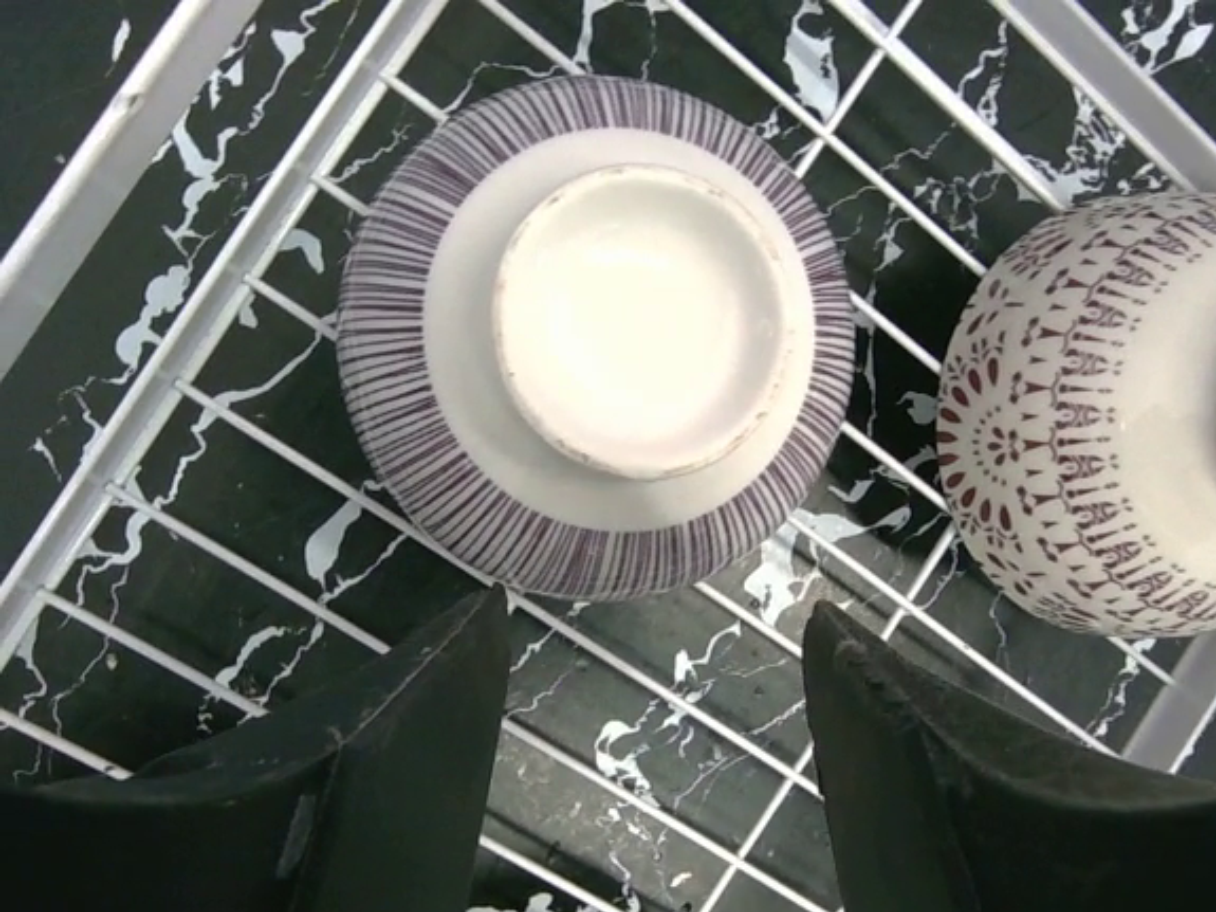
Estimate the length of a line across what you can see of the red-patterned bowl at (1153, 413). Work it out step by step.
Actual span ≈ 10.1 cm
Edge pixels: (1145, 195), (1145, 635)
Span in pixels = 635 − 195 = 440 px
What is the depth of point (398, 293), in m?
0.142
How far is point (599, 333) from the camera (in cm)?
13.1
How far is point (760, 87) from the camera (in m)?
0.234
